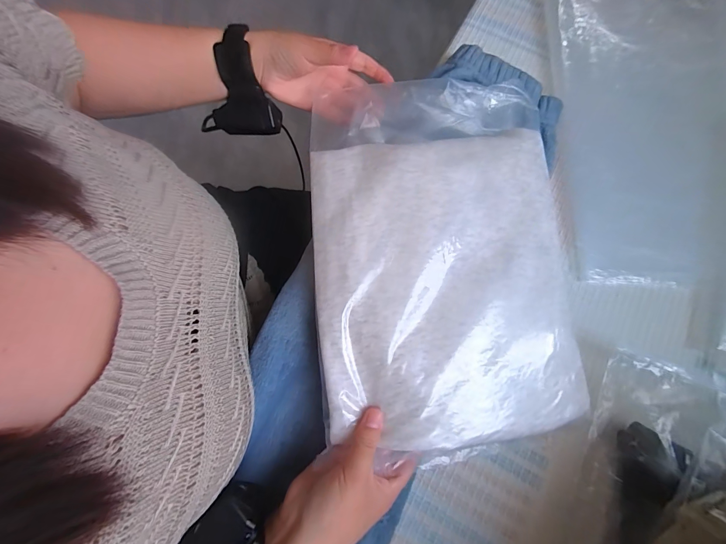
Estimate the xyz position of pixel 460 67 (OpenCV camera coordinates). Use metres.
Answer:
(0.116, -0.243, 0.378)

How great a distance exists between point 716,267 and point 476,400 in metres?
0.35

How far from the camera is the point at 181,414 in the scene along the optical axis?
0.19m

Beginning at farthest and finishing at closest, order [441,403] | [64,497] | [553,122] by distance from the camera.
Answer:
1. [553,122]
2. [441,403]
3. [64,497]

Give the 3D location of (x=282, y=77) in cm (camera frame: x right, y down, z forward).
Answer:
(-8.4, -20.4, 33.4)

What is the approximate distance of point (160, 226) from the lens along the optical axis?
20.7 centimetres

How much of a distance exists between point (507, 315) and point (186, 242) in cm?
26.8

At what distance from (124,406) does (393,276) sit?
21.0cm

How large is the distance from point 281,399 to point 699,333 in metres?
0.45

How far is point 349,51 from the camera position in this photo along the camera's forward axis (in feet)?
0.97

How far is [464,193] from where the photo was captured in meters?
0.31

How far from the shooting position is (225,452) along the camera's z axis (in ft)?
0.71

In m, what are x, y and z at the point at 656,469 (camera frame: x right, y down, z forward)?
(0.257, 0.174, 0.279)

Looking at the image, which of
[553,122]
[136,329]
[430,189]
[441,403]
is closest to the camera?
[136,329]

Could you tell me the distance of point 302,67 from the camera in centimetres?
32.2

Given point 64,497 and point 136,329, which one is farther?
point 136,329

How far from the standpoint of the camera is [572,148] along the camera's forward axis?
0.39 m

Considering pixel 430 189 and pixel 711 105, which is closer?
pixel 430 189

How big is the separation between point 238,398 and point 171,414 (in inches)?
2.05

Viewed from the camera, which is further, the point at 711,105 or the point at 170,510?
the point at 711,105

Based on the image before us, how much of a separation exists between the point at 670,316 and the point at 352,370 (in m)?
0.36

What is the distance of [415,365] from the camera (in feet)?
0.88

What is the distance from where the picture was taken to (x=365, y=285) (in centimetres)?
28.7
